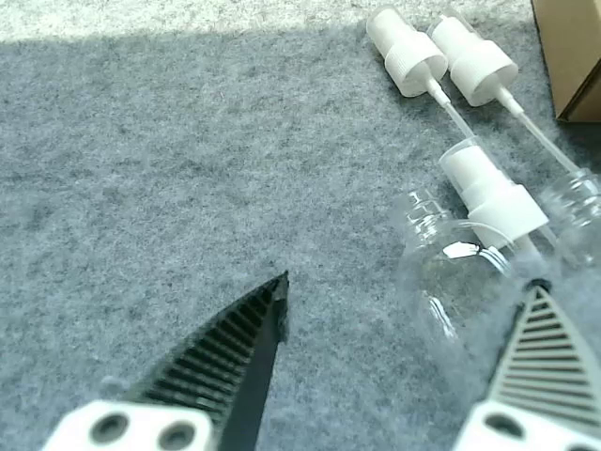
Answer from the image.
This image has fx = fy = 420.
Given 60cm, is the spot at pixel (x=13, y=26) nearer the camera than that?
[a] No [b] Yes
-> b
Report the depth value at the spot at pixel (x=586, y=132).
[a] 9.8cm [b] 98.0cm [c] 45.4cm [d] 21.1cm
-> d
Compute the depth of the spot at pixel (x=3, y=48) in camera coordinates.
[a] 17.5cm [b] 26.0cm
-> b
